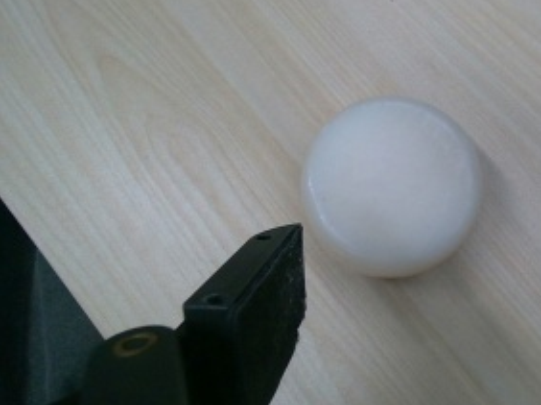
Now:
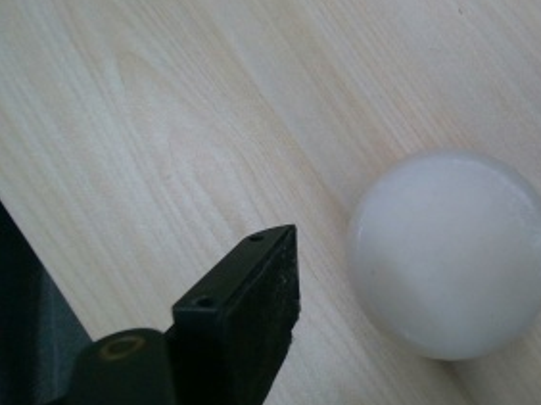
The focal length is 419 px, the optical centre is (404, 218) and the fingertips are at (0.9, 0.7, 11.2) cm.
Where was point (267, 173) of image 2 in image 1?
[234, 146]
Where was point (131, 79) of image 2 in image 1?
[111, 78]
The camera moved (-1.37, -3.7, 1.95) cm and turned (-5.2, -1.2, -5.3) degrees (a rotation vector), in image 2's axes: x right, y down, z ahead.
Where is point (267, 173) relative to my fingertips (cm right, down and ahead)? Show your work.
In image 1: (234, 146)
Lens distortion: small
Corrected for the turn = (234, 146) rotated by (5.2, 1.2, 5.3) degrees = (250, 92)
Disparity in y = 92 - 173 = -81 px
Pixels from centre = 92 - 218 = -126 px
Depth = (focal length * move down - pixels from centre * move ahead) / disparity = (419 * (-3.7) - (-126) * 1.95) / (-81) = (-1550.3 - (-245.7)) / (-81) = -1304.6 / (-81) = 16.1 cm
Right of the camera = (x - centre x) * depth / focal length = (267 - 404) * 16.1 / 419 = -5.3 cm
Down from the camera = (y - centre y) * depth / focal length = (173 - 218) * 16.1 / 419 = -1.7 cm
Offset = (right, down, depth) - fingertips = (-5.3, -1.7, 16.1) - (0.9, 0.7, 11.2) = (-6.2, -2.4, 4.9) cm
If I closed now, would that point be between the fingertips? no
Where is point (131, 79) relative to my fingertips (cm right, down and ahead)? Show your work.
In image 1: (111, 78)
Lens distortion: small
Corrected for the turn = (111, 78) rotated by (5.2, 1.2, 5.3) degrees = (129, 10)
Disparity in y = 10 - 79 = -69 px
Pixels from centre = 10 - 218 = -208 px
Depth = (focal length * move down - pixels from centre * move ahead) / disparity = (419 * (-3.7) - (-208) * 1.95) / (-69) = (-1550.3 - (-405.6)) / (-69) = -1144.7 / (-69) = 16.6 cm
Right of the camera: about -11.0 cm
Down from the camera: about -5.5 cm
Offset = (right, down, depth) - fingertips = (-11.0, -5.5, 16.6) - (0.9, 0.7, 11.2) = (-11.9, -6.2, 5.4) cm
If I closed now, would that point be between the fingertips? no
